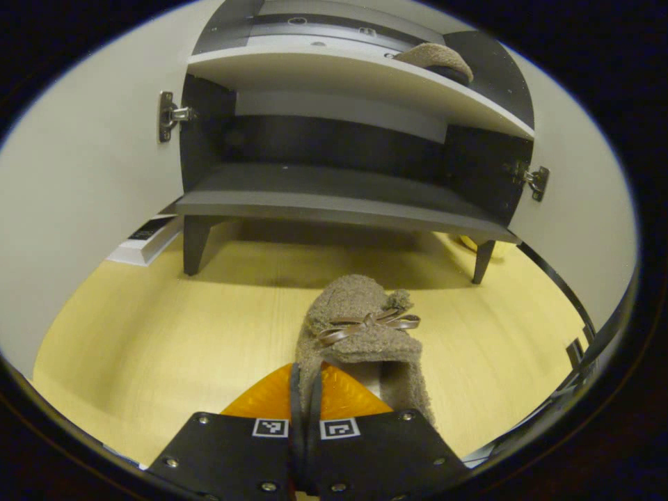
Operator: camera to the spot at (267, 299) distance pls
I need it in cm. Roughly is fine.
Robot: 23
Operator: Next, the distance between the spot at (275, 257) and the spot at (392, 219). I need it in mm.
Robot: 168
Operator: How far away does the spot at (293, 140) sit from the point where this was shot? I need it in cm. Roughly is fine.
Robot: 31
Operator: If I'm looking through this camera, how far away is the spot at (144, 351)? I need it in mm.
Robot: 132
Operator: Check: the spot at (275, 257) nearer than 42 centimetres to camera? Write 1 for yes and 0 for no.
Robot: 1
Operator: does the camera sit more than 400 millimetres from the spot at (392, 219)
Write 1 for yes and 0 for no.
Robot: 0
